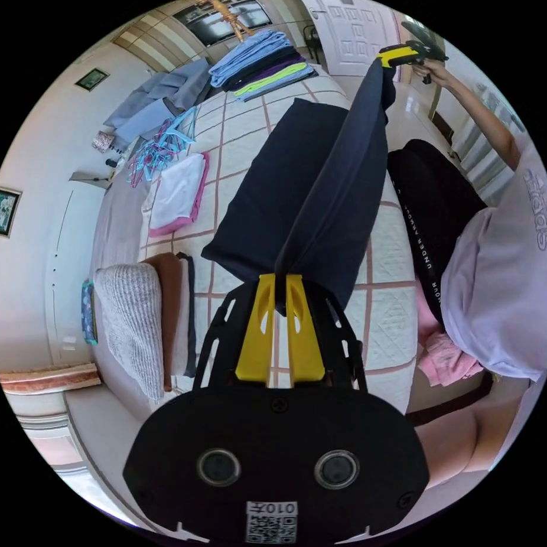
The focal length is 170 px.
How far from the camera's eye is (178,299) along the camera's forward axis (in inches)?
19.34

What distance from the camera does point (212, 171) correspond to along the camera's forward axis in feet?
2.048

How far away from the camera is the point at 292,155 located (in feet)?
1.528

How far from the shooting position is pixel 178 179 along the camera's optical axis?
23.22 inches

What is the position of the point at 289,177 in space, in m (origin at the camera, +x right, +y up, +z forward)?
(0.051, 0.297, 0.466)

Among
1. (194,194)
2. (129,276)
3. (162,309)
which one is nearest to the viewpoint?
(129,276)

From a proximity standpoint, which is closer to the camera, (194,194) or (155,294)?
(155,294)

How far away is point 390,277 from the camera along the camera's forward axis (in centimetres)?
38.1

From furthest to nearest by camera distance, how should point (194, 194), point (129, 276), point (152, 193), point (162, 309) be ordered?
point (152, 193), point (194, 194), point (162, 309), point (129, 276)

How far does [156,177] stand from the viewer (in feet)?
2.611

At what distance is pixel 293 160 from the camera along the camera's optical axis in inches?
18.25

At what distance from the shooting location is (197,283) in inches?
22.70

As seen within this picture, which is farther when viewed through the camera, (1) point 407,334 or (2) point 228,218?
(2) point 228,218

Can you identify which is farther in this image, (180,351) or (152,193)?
(152,193)

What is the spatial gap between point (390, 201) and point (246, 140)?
2.044ft

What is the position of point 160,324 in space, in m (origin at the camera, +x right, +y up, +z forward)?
(-0.344, -0.152, 0.423)

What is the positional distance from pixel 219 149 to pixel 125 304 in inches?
29.60

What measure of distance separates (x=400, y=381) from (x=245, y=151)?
0.986m

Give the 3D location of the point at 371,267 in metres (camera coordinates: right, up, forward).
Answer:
(0.261, 0.016, 0.396)

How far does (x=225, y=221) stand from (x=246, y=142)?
403mm

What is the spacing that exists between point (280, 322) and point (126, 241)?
1148 millimetres

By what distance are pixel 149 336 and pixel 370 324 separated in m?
0.607

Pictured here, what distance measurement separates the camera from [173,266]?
0.484 meters
